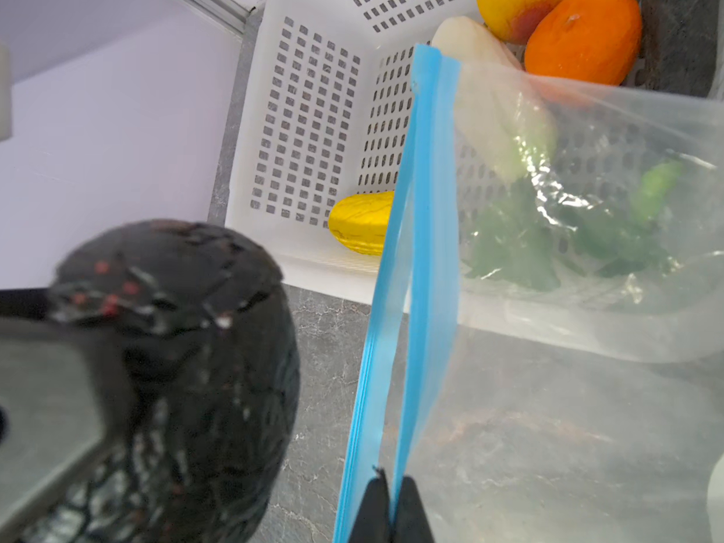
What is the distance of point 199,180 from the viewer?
2.263 feet

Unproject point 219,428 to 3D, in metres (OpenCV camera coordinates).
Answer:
(-0.025, 0.026, 0.071)

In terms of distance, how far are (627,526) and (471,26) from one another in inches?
11.50

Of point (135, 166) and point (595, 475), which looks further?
point (135, 166)

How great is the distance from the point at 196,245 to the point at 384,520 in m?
0.061

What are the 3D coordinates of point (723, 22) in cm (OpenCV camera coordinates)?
(16.9, -10.8, 17.2)

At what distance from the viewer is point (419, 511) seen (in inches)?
3.08

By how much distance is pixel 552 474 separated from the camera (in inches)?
8.94

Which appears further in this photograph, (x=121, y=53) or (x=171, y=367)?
(x=121, y=53)

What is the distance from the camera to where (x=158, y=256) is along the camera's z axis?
6.9cm

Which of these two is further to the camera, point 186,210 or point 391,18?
point 186,210

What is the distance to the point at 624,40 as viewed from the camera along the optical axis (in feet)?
0.642

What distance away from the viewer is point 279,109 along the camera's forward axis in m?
0.364

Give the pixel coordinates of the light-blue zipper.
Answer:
[419, 244]

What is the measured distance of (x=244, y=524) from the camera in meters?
0.081

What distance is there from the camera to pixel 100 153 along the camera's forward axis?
1.969 feet

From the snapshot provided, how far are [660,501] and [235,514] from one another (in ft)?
0.722
